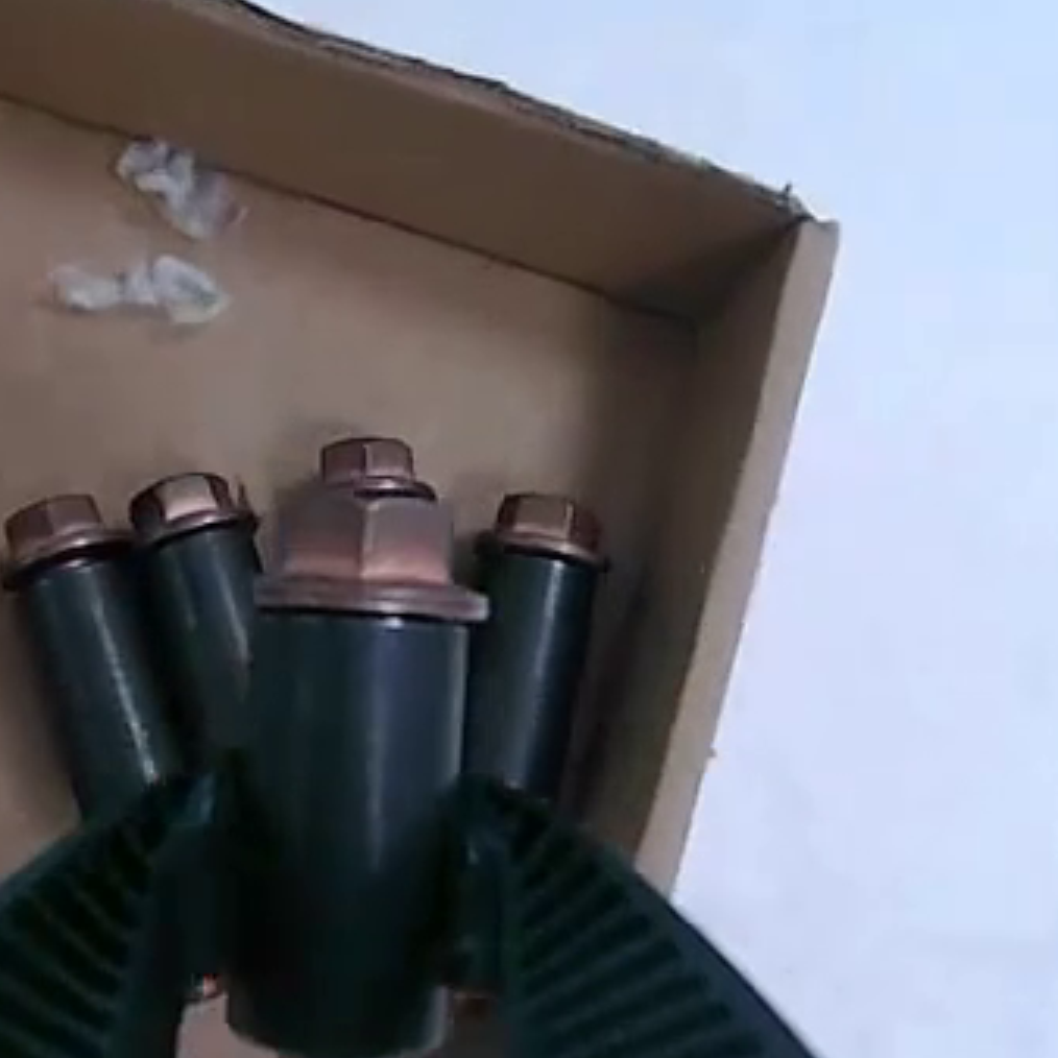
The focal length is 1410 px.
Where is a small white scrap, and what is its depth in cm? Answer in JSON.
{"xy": [198, 198], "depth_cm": 23.5}
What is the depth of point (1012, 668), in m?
0.225
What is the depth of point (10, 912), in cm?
10.5
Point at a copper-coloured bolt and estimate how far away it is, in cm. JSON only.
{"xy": [377, 461], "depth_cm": 21.5}
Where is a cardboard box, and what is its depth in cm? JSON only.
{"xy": [474, 273], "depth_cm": 23.6}
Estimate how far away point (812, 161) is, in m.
0.248
